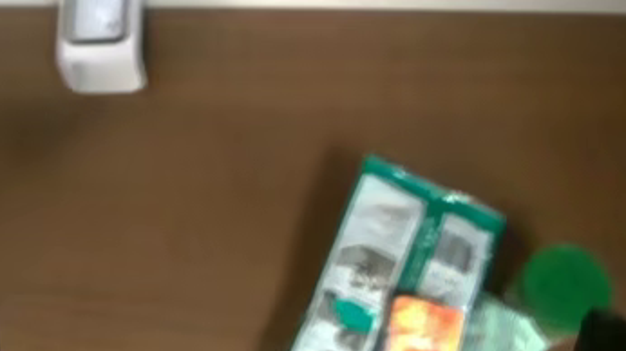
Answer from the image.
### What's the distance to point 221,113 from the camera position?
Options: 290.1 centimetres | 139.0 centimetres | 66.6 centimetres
66.6 centimetres

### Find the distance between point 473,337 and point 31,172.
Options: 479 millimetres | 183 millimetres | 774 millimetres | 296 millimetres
479 millimetres

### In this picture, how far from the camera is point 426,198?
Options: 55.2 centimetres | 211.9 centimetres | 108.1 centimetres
55.2 centimetres

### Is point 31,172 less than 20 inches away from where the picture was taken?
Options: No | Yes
No

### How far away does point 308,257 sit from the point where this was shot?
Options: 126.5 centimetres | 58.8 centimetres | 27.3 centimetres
58.8 centimetres

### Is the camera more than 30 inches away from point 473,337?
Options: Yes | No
No

